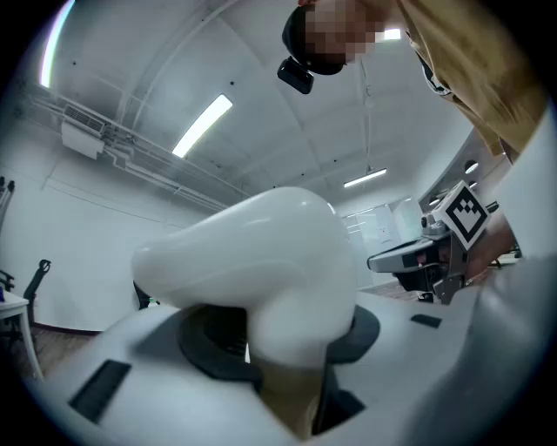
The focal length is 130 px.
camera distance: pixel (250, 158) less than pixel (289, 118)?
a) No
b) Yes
a
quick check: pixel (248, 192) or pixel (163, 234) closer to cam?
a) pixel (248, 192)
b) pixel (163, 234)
b
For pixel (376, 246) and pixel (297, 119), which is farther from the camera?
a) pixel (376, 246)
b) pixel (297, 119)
a
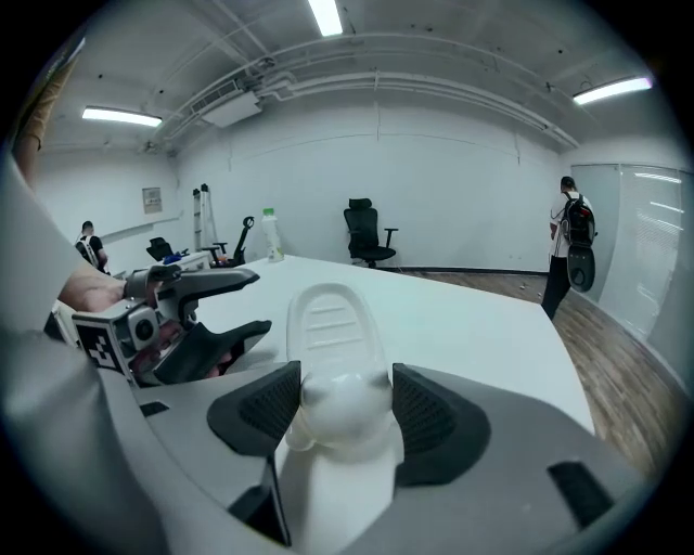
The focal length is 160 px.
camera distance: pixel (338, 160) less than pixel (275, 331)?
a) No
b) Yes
a
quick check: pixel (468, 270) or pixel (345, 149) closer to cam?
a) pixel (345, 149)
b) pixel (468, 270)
a
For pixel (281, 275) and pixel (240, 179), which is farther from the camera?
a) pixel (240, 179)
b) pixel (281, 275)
a
